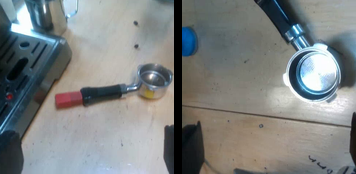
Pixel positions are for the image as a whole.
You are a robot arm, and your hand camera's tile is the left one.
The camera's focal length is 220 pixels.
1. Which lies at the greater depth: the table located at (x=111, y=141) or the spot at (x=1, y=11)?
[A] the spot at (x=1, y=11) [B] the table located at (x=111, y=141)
A
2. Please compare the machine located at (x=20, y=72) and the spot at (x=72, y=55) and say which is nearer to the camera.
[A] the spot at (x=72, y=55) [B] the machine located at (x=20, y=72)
B
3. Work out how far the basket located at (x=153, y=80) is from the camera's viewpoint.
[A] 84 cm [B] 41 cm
B
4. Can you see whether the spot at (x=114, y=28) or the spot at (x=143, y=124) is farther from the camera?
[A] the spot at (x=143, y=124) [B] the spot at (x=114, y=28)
B
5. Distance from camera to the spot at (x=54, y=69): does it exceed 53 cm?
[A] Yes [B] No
B
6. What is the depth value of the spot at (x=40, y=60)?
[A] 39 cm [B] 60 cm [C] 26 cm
A
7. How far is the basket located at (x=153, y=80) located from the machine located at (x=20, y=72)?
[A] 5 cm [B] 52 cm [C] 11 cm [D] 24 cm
D
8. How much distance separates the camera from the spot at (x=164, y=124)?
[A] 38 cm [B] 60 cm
A
